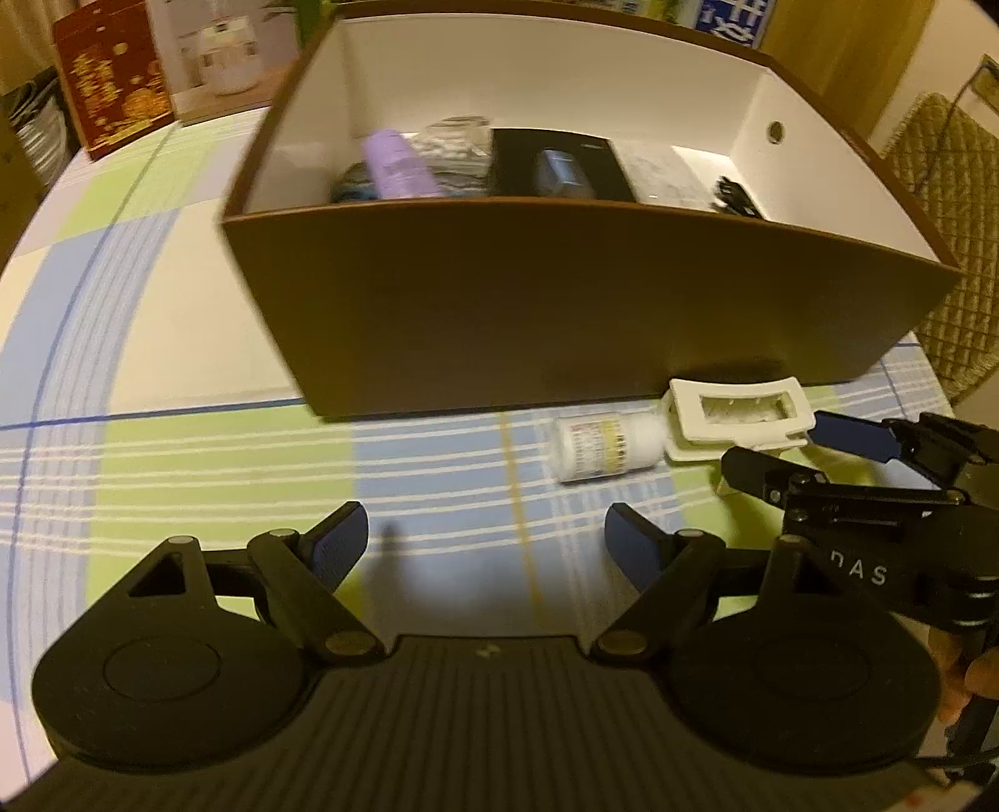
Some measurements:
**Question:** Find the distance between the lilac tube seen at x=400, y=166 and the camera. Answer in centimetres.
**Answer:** From the viewpoint of this photo, the lilac tube seen at x=400, y=166 is 23.0 centimetres away.

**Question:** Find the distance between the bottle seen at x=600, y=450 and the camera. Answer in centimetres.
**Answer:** From the viewpoint of this photo, the bottle seen at x=600, y=450 is 18.7 centimetres away.

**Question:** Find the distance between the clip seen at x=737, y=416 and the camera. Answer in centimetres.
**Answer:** From the viewpoint of this photo, the clip seen at x=737, y=416 is 21.0 centimetres away.

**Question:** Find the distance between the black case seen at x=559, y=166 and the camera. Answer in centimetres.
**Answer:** From the viewpoint of this photo, the black case seen at x=559, y=166 is 23.8 centimetres away.

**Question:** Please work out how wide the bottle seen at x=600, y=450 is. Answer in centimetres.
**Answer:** From the image, the width of the bottle seen at x=600, y=450 is estimated at 2.7 centimetres.

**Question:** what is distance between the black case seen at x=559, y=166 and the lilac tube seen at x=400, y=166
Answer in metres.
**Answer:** The segment joining the black case seen at x=559, y=166 and the lilac tube seen at x=400, y=166 has a length of 0.089 metres.

